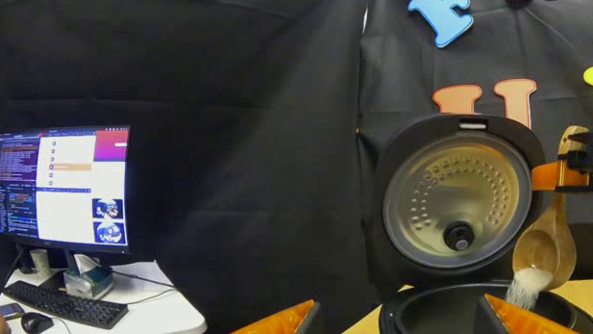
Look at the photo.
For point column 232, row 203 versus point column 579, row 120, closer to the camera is point column 579, row 120.
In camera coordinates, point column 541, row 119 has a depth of 57.0 cm.
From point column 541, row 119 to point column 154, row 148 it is 101.3 cm.
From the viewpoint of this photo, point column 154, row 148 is 77.2 cm away.
